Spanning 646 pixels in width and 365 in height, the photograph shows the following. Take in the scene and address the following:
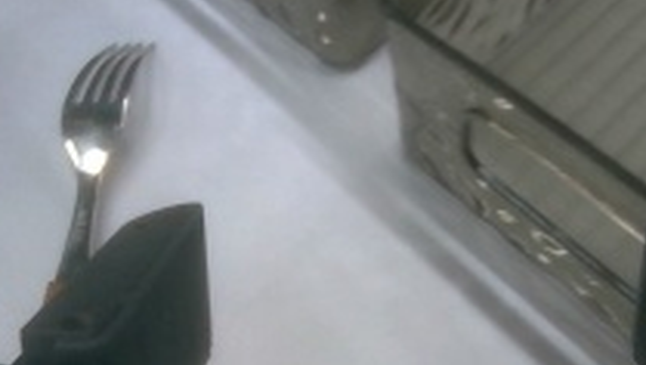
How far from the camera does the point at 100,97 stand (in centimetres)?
24.6

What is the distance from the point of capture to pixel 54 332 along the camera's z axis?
0.07 m

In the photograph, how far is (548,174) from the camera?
6.42 inches

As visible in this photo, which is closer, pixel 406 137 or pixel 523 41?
pixel 406 137

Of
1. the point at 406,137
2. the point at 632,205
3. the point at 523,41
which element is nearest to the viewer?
the point at 632,205

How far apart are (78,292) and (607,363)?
16.9 centimetres

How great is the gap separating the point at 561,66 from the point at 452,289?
9.3cm

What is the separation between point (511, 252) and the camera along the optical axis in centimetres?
21.4

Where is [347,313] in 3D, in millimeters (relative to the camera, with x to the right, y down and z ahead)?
(8, 42, 214)

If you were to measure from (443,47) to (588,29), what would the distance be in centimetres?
11.3

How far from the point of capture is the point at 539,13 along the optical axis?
0.25 metres

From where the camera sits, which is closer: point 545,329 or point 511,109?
point 511,109

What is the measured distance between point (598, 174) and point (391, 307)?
0.09m

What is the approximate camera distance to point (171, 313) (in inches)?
3.19

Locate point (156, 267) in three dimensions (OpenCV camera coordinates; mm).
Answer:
(-19, 10, 79)

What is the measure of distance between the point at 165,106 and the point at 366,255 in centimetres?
9.9

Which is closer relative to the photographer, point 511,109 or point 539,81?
point 511,109

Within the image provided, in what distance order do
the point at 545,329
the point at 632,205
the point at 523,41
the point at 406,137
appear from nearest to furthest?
the point at 632,205, the point at 545,329, the point at 406,137, the point at 523,41

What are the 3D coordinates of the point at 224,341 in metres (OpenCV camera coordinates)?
(-0.031, 0.051, 0.216)

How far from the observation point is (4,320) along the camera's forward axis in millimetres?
231

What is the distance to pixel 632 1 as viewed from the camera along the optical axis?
0.818 feet

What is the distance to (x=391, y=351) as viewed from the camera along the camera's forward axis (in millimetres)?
207
